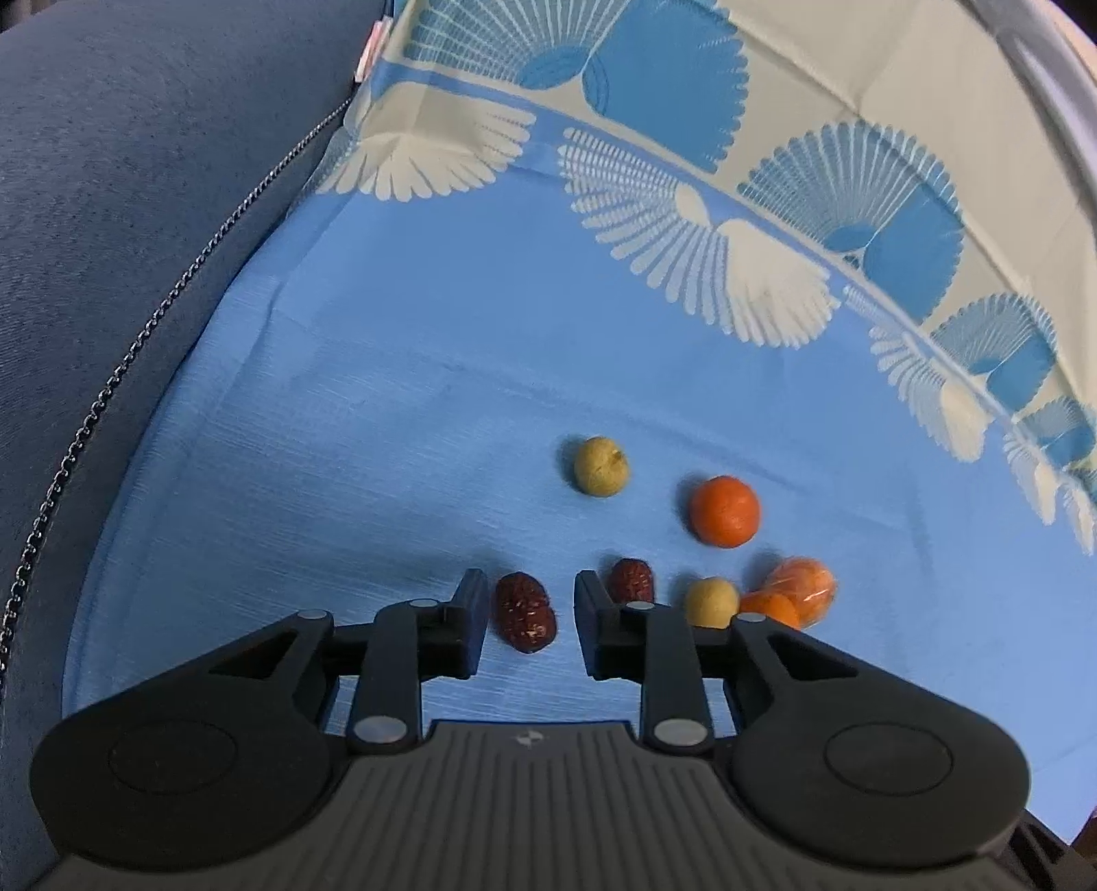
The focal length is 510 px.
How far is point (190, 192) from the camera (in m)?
0.158
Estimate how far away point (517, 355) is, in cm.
26.6
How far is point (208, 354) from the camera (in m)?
0.198
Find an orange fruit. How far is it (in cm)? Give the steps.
Pixel: (725, 512)
Opposite edges: (724, 475), (724, 547)
Apparent size = 547 - 475 = 72 px
True size: about 3.6 cm
Distance = focal length * true size / apparent size = 510 * 3.6 / 72 = 25.5 cm
